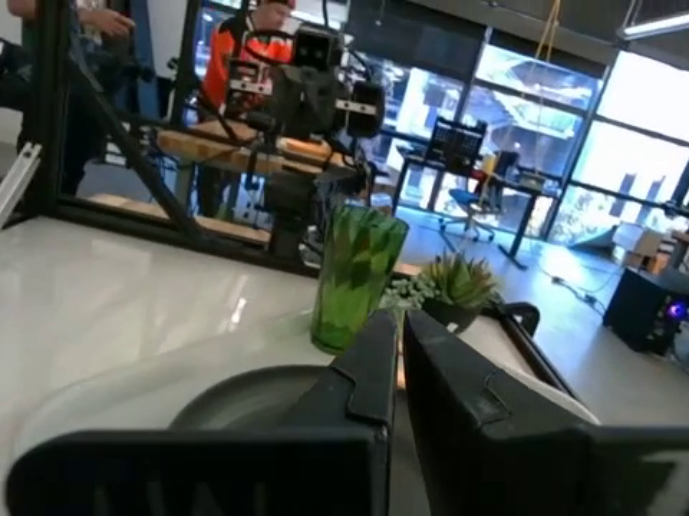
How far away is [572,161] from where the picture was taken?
4.722 metres

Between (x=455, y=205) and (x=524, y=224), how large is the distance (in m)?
0.717

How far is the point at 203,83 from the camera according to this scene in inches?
84.64

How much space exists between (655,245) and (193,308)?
5.428m

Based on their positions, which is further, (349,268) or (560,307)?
(560,307)

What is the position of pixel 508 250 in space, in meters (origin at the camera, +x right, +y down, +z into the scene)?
(1.702, -0.084, 4.743)

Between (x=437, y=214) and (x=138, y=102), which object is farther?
(x=437, y=214)

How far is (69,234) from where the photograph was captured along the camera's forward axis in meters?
0.659

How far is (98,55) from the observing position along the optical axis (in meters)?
1.621

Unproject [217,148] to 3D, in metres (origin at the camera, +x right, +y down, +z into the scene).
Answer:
(-0.439, -0.383, 1.638)

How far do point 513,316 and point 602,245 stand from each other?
16.597 feet

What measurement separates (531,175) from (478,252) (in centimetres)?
97.5

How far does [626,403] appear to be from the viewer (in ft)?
7.591

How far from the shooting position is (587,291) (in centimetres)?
392.9

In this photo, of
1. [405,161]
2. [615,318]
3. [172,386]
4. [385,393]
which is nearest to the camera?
[385,393]

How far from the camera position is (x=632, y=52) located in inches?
172.83

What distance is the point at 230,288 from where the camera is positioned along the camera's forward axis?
62.1cm

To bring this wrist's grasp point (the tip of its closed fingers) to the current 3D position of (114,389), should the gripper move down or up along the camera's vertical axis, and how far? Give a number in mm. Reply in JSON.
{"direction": "down", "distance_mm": 86}

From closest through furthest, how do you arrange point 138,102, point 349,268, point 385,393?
point 385,393
point 349,268
point 138,102

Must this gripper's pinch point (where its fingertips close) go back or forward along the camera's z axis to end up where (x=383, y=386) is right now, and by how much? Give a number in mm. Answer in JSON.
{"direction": "back", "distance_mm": 40}

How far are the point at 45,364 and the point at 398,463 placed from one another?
30.8 centimetres

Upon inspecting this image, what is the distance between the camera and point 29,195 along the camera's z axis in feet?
2.217

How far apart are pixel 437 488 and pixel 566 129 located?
17.354ft

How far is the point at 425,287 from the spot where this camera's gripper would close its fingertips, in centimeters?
52.0

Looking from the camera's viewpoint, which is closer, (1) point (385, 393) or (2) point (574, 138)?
(1) point (385, 393)

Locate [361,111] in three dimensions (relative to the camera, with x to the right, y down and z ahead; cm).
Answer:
(2.1, -18.1, 57.1)

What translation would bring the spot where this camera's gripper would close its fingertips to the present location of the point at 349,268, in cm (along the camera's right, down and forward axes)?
(-0.9, -0.7, 38.0)
